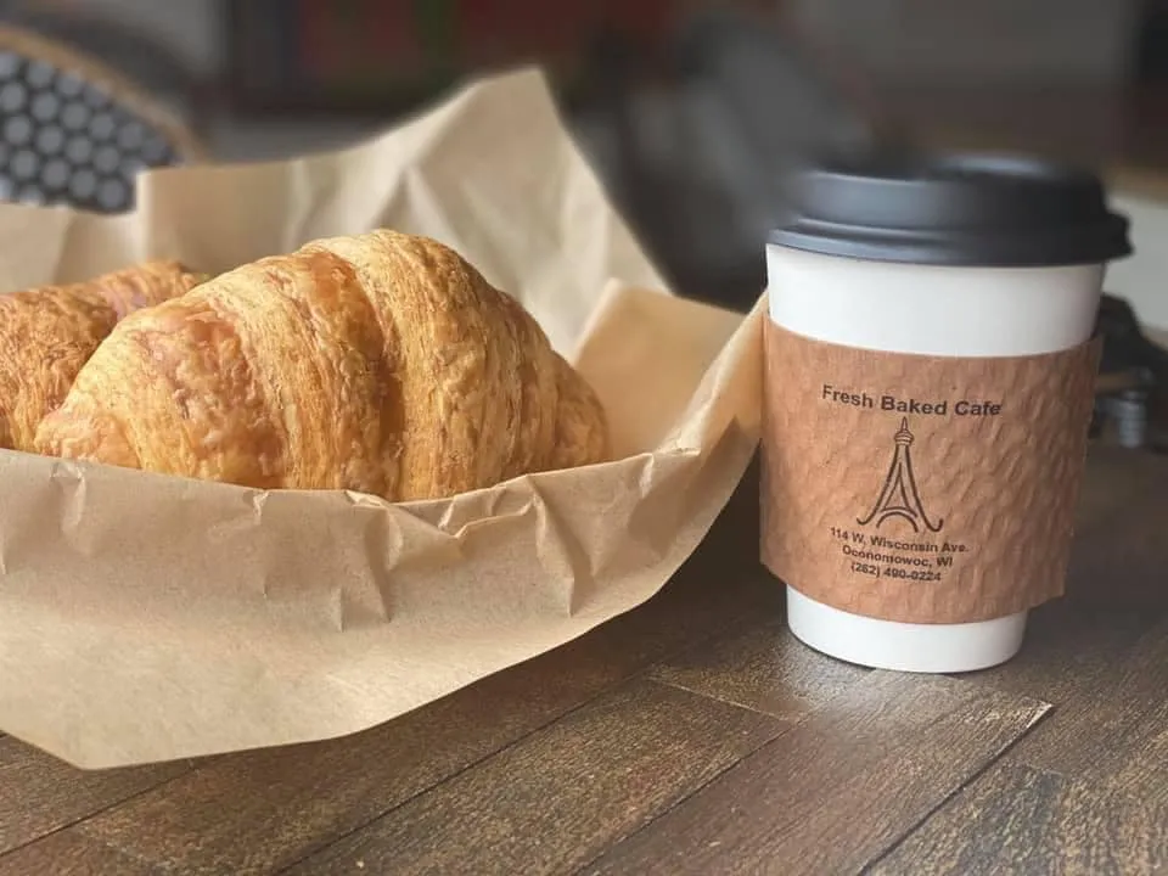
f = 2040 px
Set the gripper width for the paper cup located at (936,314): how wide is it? 3.0 inches.
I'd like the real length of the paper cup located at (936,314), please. 5.0 inches.
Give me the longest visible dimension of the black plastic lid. 3.2 inches.
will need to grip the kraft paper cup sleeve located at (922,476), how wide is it 3.1 inches.
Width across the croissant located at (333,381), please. 2.6 inches.
